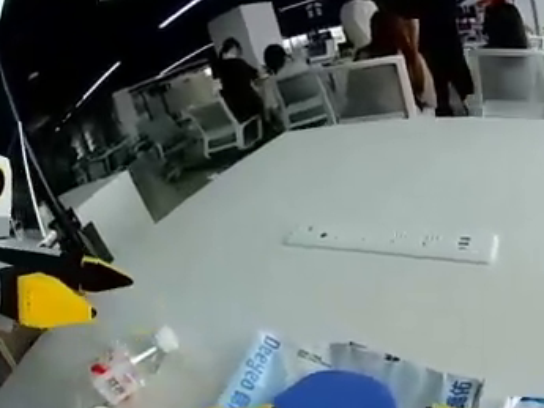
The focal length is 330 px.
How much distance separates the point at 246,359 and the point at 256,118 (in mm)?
3157

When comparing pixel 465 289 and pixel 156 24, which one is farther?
pixel 156 24

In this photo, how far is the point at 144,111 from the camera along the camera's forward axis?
16.888 feet

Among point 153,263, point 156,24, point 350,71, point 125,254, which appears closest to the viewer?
point 153,263

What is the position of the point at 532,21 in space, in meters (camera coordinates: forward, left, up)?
(3.555, -3.836, 3.260)

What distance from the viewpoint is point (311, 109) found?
2.89m

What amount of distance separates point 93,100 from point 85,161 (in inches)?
39.84

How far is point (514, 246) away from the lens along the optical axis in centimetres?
30.7

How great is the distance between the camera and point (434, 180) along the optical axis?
513 mm

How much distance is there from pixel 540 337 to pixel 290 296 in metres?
0.28

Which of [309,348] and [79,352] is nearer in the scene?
[309,348]

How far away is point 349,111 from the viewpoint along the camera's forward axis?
1.63 meters

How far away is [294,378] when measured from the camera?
0.877 ft

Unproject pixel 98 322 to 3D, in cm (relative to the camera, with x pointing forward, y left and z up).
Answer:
(50.9, 31.9, -18.9)

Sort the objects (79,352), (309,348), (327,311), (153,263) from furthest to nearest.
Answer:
(153,263), (79,352), (327,311), (309,348)

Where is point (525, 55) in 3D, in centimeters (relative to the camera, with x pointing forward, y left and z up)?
(112.2, -111.4, 77.5)

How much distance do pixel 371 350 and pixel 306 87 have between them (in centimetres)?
280.8

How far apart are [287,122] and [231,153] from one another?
661 millimetres

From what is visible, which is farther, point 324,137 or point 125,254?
point 324,137

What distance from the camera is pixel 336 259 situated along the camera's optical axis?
1.370 feet

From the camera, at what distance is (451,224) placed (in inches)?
15.35

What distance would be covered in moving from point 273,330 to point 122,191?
199.7cm

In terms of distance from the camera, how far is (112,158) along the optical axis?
5011 millimetres
